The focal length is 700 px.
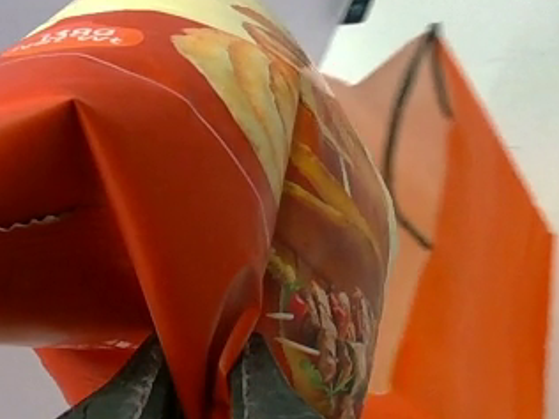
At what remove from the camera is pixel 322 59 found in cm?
85.0

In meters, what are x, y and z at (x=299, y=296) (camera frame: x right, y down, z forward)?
(0.004, 0.019, 0.155)

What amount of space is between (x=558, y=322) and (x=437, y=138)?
0.854 ft

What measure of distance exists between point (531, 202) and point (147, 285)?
1.563ft

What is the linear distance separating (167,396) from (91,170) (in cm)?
3.7

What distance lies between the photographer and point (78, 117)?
0.10 meters

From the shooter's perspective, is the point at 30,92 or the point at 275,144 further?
the point at 275,144

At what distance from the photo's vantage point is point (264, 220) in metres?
0.13

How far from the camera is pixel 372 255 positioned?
19.0 centimetres

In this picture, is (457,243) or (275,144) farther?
(457,243)

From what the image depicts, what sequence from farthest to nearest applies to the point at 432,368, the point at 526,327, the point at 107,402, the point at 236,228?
1. the point at 526,327
2. the point at 432,368
3. the point at 236,228
4. the point at 107,402

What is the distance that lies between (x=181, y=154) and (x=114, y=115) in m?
0.01

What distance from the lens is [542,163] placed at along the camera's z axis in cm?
62.6

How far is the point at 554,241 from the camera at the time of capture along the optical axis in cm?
58.5

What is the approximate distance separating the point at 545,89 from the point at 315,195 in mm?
554

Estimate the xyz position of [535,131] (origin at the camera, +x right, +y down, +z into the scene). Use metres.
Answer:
(0.228, -0.069, 0.645)

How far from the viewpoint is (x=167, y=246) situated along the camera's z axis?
10.8cm

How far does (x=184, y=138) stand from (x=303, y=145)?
59 mm

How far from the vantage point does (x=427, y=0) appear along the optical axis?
798mm

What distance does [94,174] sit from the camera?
10.5 cm

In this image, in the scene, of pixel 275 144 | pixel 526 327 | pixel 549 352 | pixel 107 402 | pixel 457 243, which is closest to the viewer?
pixel 107 402

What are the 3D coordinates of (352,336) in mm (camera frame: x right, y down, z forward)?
(18, 32, 173)

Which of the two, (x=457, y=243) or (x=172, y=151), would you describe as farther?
(x=457, y=243)
